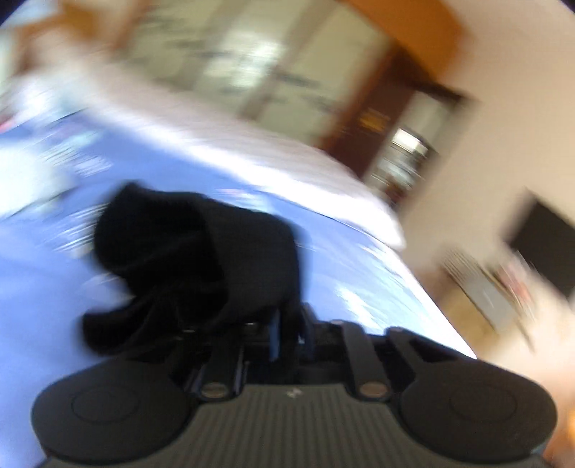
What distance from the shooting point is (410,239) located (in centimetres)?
204.6

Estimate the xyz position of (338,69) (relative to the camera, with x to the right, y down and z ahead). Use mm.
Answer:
(368, -1424, 1793)

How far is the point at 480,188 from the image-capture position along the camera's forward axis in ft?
5.072

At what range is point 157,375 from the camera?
6.1cm

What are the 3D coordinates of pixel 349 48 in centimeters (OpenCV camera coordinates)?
(45.6, -159.7, 168.9)

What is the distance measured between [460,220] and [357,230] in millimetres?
1108

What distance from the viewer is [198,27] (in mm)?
1342

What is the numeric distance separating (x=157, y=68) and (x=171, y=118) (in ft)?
3.808

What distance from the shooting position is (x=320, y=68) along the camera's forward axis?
1768 millimetres

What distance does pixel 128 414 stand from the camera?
0.045m

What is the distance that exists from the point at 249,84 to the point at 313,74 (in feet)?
1.665

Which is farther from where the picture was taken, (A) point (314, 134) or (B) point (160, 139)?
(A) point (314, 134)

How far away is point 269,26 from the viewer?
4.832ft

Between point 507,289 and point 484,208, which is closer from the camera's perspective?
point 507,289

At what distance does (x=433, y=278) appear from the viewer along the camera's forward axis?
1.739m

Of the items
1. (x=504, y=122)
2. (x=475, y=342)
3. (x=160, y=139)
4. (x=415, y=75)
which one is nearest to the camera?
(x=160, y=139)

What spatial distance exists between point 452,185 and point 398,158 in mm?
902

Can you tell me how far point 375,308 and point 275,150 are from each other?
0.852 meters

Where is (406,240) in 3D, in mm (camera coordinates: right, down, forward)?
(938, -43, 2079)

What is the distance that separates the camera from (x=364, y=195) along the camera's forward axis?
3.676ft

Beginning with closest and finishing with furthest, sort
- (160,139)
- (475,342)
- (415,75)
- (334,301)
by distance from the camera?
(334,301)
(160,139)
(475,342)
(415,75)

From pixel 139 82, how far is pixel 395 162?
2.436m

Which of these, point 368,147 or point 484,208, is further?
point 368,147
